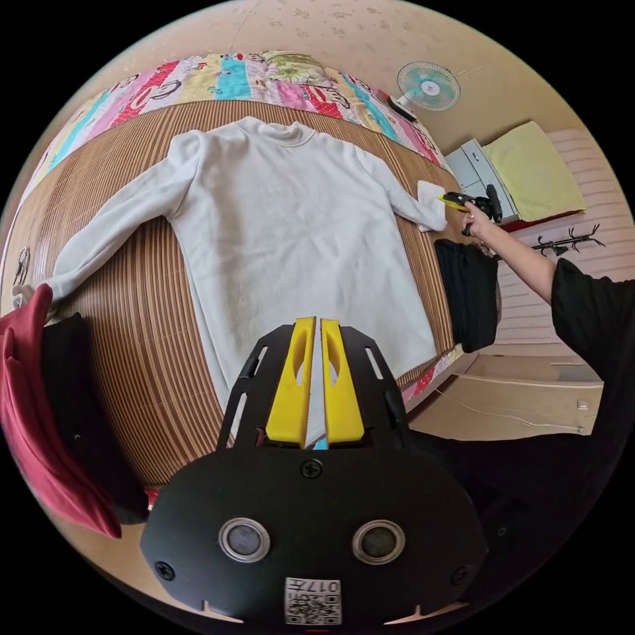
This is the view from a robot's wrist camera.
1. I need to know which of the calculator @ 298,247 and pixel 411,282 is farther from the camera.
Calculator not visible
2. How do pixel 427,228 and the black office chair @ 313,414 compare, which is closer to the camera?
Not in this picture
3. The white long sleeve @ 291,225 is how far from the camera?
Approximately 0.314 m
